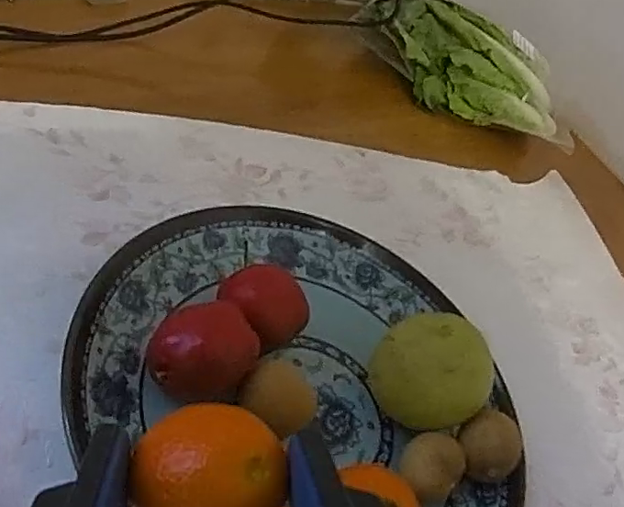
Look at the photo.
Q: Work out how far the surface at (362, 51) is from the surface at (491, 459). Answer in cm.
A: 40.7 centimeters.
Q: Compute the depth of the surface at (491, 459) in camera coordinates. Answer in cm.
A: 18.8 centimeters.
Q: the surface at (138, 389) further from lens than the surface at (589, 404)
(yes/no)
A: No.
